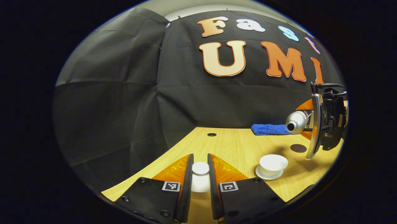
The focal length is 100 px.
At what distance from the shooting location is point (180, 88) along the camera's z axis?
2.152 feet

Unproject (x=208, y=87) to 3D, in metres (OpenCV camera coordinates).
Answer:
(0.064, -0.198, 0.632)

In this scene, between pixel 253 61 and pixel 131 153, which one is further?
pixel 253 61

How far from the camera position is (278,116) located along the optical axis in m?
0.532

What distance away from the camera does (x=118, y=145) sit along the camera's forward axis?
0.341 metres

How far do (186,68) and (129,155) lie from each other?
715 millimetres

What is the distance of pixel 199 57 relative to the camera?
23.05 inches

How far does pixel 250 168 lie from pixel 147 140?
1.858ft

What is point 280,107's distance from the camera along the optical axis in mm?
502

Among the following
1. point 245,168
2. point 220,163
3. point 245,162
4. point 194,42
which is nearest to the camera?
point 220,163

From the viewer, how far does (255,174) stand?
0.671 feet

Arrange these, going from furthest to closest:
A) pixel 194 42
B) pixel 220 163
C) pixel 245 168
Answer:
pixel 194 42 → pixel 245 168 → pixel 220 163

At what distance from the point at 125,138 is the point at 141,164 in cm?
21.9

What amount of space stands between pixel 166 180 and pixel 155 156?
638 mm

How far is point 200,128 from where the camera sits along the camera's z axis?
2.365 ft

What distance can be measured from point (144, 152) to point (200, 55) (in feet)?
2.661

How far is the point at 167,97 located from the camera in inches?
26.03

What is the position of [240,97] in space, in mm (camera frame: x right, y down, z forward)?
(269, -125, 593)

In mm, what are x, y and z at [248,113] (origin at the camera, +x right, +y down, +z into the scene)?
(339, -2, 608)

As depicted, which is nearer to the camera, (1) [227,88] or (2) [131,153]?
(2) [131,153]

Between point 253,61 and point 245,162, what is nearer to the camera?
point 245,162

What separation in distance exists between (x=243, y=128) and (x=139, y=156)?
28.15 inches

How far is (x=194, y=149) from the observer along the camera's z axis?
413 mm
